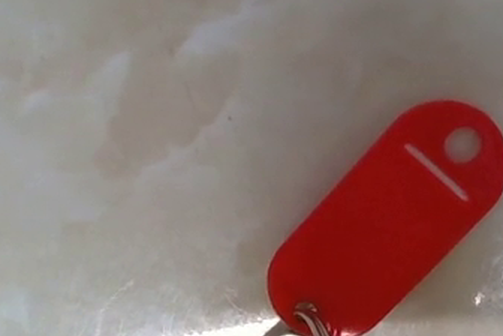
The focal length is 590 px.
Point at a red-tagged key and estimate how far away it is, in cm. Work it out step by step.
Location: (428, 179)
Endpoints: (288, 325), (487, 119)
Size in the image = √((487 − 288)² + (325 − 119)²) = 286 px
Real size ≈ 5.0 cm
Depth = focal length × real size ÷ size in the image = 590 × 5.0 ÷ 286 = 10.3 cm
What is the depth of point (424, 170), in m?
0.10
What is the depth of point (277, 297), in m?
0.11
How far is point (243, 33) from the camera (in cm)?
9.4
